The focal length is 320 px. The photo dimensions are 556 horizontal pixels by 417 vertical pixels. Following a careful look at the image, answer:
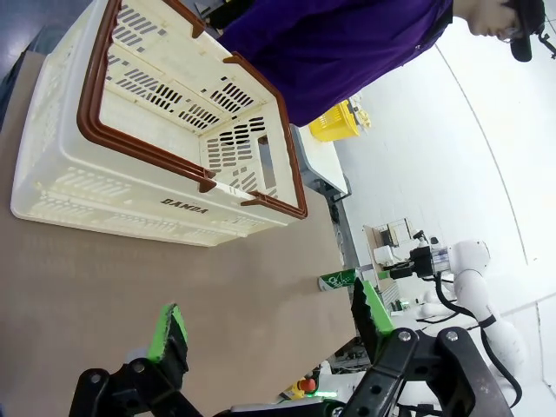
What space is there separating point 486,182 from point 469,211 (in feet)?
1.65

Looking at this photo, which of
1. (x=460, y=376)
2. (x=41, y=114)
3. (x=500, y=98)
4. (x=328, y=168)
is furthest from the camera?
(x=500, y=98)

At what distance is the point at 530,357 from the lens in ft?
10.22

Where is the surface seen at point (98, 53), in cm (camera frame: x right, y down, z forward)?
(-14.8, -13.2, 20.2)

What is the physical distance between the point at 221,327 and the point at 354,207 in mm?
4500

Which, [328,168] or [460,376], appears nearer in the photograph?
[460,376]

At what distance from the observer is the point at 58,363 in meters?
0.27

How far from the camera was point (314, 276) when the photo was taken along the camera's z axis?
97.7 cm

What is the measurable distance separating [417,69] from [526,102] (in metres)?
1.85

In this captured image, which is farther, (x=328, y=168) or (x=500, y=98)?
(x=500, y=98)

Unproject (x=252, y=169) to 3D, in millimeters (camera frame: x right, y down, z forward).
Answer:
(-50, -82, 566)

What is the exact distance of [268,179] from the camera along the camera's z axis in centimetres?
55.3

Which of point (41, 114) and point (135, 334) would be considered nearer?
point (41, 114)

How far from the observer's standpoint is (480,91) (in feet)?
12.53

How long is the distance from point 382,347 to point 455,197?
4.64 m

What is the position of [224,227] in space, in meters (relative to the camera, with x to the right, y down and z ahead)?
(-0.085, 0.019, 0.477)

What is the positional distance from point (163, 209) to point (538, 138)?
498.5cm

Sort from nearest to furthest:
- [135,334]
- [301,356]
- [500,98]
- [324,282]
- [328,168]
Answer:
[135,334] → [301,356] → [324,282] → [328,168] → [500,98]

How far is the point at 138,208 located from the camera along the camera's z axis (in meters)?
0.34

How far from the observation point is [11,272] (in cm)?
25.3

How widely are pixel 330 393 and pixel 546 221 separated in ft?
13.85

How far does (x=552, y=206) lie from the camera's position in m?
3.20

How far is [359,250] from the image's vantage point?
4.74 meters
